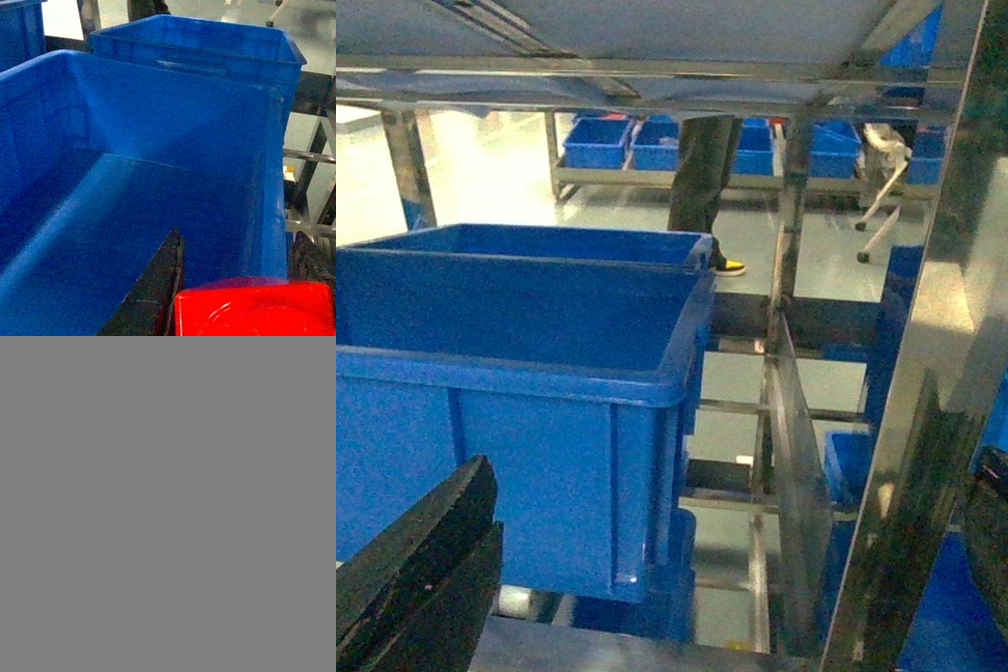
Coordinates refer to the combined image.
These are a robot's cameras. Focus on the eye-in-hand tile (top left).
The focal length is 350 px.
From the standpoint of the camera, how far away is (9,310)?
35.5 cm

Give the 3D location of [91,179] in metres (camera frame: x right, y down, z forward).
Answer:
(-0.111, 0.017, 0.530)

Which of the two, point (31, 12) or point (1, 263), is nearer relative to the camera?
point (1, 263)

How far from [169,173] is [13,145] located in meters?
0.217

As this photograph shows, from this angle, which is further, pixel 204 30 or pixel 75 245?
pixel 204 30

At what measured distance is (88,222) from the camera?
1.512 ft

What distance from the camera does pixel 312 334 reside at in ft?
0.200

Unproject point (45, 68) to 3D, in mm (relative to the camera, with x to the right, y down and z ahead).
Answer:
(-161, -132, 477)

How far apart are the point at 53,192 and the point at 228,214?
243 mm

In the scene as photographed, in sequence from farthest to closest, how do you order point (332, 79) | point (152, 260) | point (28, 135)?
point (332, 79) > point (28, 135) > point (152, 260)

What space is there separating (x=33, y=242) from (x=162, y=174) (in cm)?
20.2

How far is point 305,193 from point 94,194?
783 millimetres

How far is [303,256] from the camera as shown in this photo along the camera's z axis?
81mm

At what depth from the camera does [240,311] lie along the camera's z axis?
65mm

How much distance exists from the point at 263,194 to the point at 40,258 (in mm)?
271

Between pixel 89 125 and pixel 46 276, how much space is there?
9.99 inches

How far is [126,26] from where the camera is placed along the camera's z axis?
0.646m

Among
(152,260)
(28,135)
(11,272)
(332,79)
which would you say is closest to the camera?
(152,260)

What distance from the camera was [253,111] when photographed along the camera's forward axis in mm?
487

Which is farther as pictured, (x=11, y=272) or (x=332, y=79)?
(x=332, y=79)

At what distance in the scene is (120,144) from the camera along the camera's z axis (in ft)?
1.859

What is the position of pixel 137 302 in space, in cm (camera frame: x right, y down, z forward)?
(-0.6, 2.7, 7.1)

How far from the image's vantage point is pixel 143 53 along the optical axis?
0.520 m
